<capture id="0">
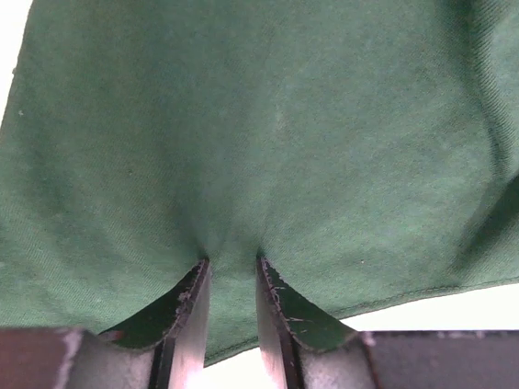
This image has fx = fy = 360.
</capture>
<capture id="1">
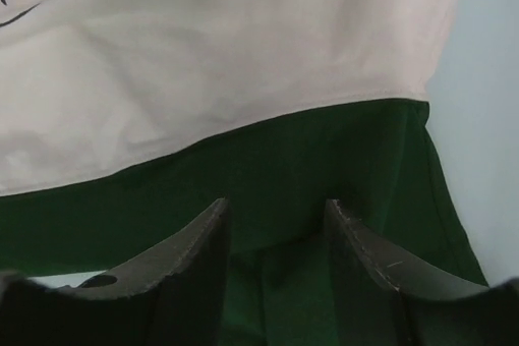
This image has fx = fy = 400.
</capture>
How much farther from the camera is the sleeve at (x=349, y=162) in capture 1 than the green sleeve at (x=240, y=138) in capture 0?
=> 0.097 meters
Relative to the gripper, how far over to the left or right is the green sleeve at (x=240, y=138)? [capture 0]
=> Right by 0.004 meters
